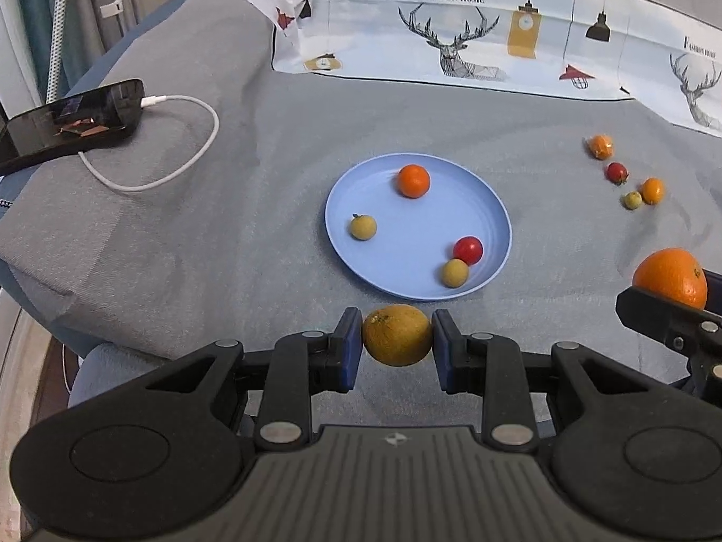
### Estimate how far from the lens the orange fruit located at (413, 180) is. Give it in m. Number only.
0.442

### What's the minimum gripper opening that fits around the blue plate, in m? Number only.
0.199

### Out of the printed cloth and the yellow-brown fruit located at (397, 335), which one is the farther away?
printed cloth

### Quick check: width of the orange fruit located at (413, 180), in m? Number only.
0.040

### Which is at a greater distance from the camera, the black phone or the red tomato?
red tomato

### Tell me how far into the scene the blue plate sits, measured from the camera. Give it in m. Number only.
0.438

